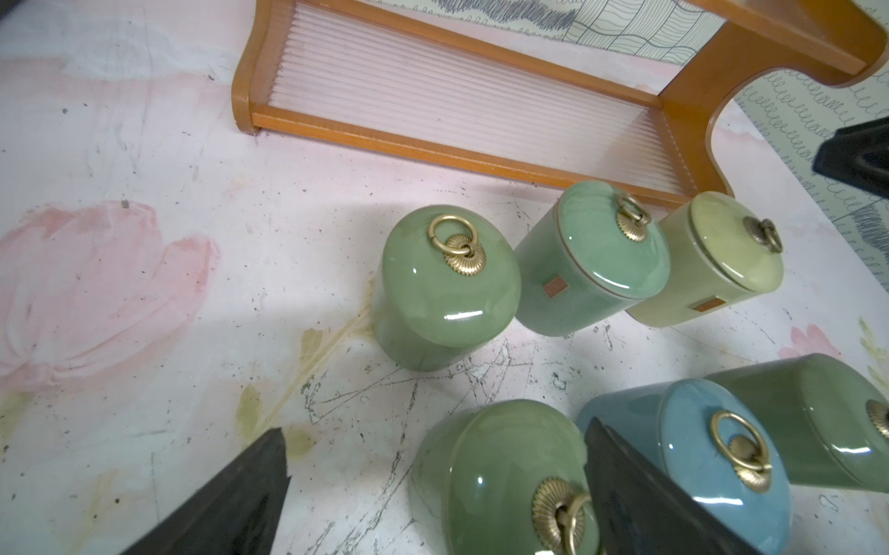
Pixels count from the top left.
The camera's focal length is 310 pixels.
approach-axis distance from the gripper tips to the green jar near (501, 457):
1.5 cm
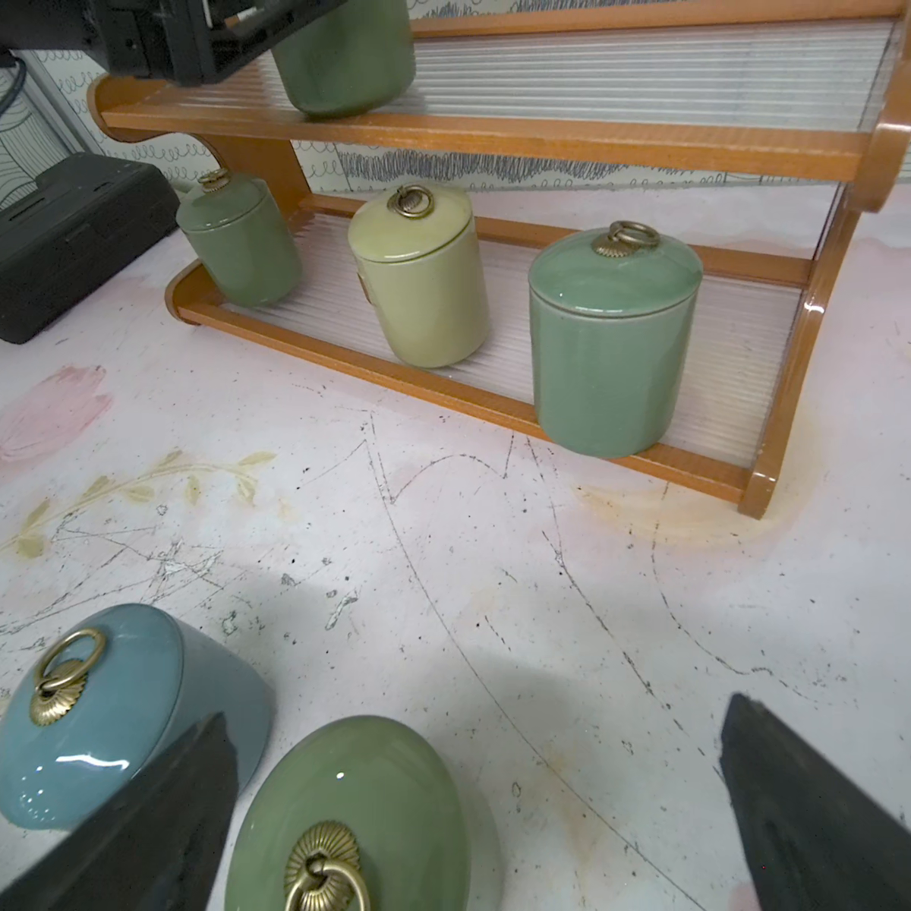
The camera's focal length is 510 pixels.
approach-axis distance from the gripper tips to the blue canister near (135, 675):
7.2 cm
